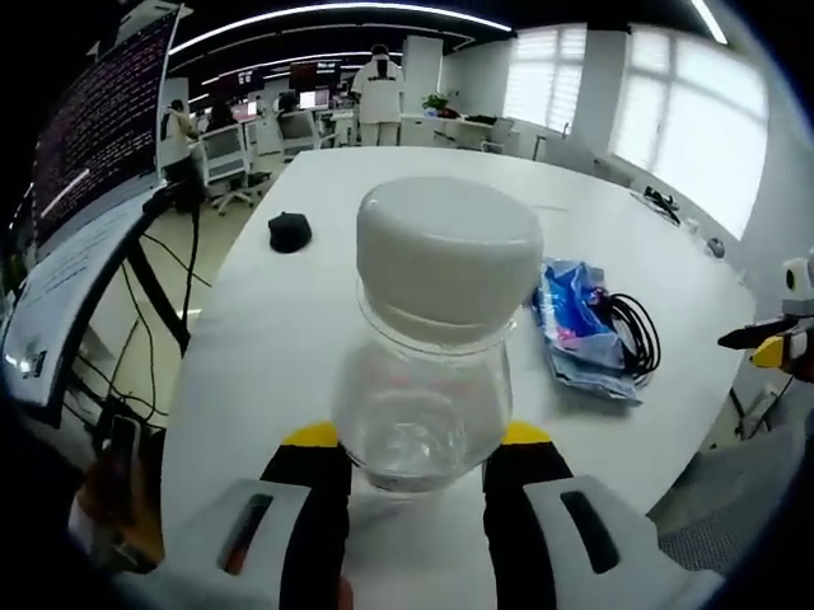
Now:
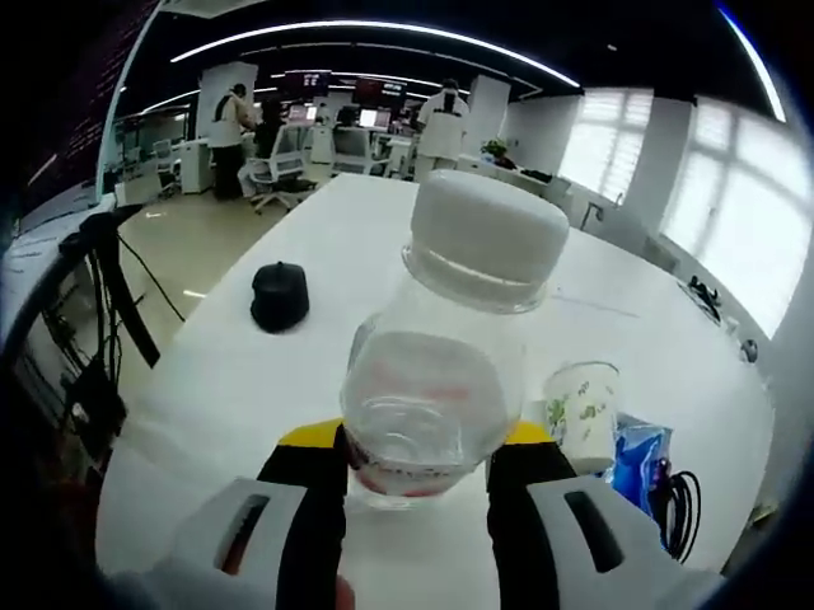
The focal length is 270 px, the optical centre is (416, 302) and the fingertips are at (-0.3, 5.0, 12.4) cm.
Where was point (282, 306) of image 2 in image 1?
[294, 234]
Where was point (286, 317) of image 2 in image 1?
[296, 242]
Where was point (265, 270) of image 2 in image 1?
[272, 218]
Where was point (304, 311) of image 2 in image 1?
[309, 237]
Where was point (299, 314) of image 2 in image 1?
[305, 239]
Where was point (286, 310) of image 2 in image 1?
[297, 236]
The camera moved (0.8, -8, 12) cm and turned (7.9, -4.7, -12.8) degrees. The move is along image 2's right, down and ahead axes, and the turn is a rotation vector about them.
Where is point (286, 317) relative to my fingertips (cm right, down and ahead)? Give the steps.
Same point in image 1: (296, 242)
Lens distortion: too large to triangulate
Depth: about 23.6 cm
Right of the camera: about -12.3 cm
Down from the camera: about 1.4 cm
From the fingertips = (right, down, depth) - fingertips = (-12.3, 1.4, 23.6) - (-0.3, 5.0, 12.4) = (-12.0, -3.6, 11.2) cm
Would the fingertips close on that exact spot? no
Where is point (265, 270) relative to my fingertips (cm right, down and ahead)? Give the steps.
Same point in image 1: (272, 218)
Lens distortion: significant, but it mostly cancels in the depth
Corrected for the turn = (272, 218) rotated by (-7.9, 4.7, 12.8) degrees = (320, 234)
Shift in x = 320 - 265 = 55 px
Pixels from centre = 320 - 416 = -96 px
Depth = (focal length * move right - pixels from centre * move ahead) / shift = (270 * 0.8 - (-96) * 12) / 55 = (216 - (-1152)) / 55 = 1368 / 55 = 24.9 cm
Right of the camera: about -15.8 cm
Down from the camera: about -3.4 cm
From the fingertips = (right, down, depth) - fingertips = (-15.8, -3.4, 24.9) - (-0.3, 5.0, 12.4) = (-15.5, -8.4, 12.5) cm
Would the fingertips close on that exact spot? no
